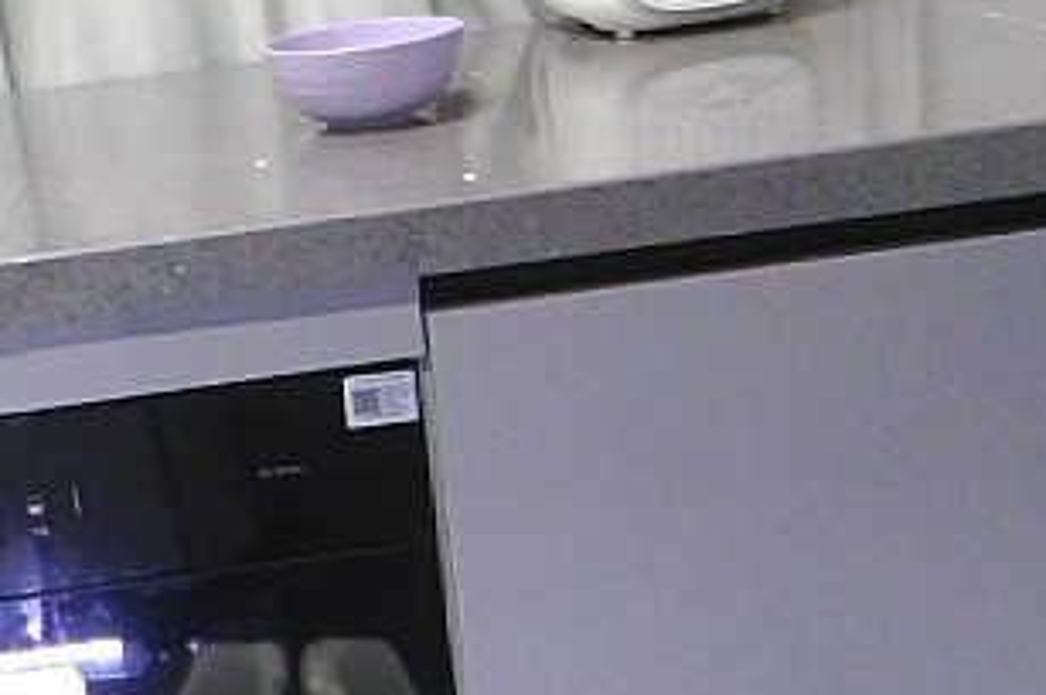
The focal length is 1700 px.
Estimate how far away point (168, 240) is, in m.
0.896
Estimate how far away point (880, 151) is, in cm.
90.1
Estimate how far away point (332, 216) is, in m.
0.898
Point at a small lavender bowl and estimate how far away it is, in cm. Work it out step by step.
Location: (373, 73)
Edges: (277, 83), (453, 64)
Size in the image = sqrt((453 - 277)^2 + (83 - 64)^2) = 177 px
Actual size ≈ 11.4 cm
Depth = focal length * actual size / size in the image = 1700 * 11.4 / 177 = 109.5 cm
